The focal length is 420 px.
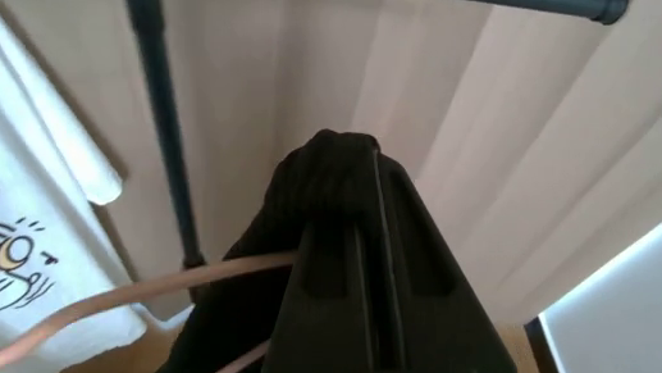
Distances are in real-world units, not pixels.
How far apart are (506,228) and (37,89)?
0.880 metres

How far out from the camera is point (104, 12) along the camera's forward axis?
0.505 m

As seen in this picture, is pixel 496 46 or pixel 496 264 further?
pixel 496 264

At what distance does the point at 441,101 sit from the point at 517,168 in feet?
0.753

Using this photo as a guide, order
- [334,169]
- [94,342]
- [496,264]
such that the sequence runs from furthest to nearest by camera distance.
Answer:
[496,264], [94,342], [334,169]

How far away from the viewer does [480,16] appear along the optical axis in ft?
1.702

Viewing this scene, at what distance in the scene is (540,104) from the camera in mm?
630

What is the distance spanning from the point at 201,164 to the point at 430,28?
17.92 inches

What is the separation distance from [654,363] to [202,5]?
1.154 meters

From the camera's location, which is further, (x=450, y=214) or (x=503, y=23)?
(x=450, y=214)

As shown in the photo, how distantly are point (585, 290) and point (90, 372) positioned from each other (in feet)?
4.409

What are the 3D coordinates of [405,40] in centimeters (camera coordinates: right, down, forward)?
(9.9, -19.3, 55.0)

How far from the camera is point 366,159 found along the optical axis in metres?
0.117

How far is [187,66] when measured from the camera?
1.877 feet

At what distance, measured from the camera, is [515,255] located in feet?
3.350

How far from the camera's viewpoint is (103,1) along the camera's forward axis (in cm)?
49.4

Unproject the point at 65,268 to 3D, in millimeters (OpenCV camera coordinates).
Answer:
(-407, 126, 636)

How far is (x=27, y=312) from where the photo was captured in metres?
0.626

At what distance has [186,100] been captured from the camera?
62.0 cm

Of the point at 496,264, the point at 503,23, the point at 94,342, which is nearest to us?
the point at 503,23

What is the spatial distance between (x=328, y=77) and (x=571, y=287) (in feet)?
3.183

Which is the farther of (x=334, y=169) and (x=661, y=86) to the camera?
(x=661, y=86)

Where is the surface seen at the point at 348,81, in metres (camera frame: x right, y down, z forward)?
(0.026, -0.151, 0.600)
